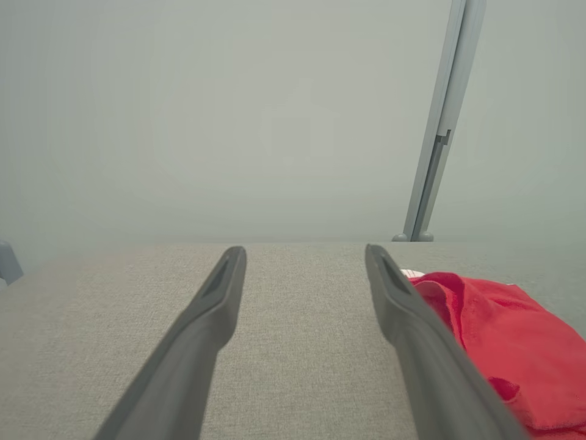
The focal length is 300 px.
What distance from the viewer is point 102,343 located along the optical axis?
26.8 centimetres

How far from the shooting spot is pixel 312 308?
0.309m

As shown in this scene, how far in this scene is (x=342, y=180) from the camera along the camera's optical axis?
708 millimetres

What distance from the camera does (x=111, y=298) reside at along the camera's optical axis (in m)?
0.328

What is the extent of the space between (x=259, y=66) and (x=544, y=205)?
81.6cm

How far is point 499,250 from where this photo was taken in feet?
1.471

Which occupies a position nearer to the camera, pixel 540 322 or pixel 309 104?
pixel 540 322

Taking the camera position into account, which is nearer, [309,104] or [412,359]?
[412,359]

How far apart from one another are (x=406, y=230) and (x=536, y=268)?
0.397 meters

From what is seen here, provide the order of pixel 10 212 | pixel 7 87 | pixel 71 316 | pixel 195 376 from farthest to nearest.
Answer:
pixel 10 212, pixel 7 87, pixel 71 316, pixel 195 376

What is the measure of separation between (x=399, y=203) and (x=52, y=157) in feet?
2.560

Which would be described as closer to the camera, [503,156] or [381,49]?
[381,49]

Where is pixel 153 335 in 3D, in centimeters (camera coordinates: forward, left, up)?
(27.5, 12.8, -10.6)

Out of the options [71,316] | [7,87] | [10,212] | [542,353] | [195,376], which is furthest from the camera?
[10,212]

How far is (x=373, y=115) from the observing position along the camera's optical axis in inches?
25.70

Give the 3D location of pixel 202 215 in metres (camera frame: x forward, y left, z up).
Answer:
(0.719, 0.213, 0.010)

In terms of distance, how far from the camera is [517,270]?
386 millimetres

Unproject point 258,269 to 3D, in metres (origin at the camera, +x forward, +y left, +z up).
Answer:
(0.383, 0.044, -0.063)

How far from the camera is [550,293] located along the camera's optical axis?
33.4 centimetres

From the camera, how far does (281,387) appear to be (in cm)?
22.6

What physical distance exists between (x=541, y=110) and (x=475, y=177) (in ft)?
0.673

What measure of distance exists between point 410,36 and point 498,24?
190 millimetres

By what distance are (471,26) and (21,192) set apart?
3.318 feet
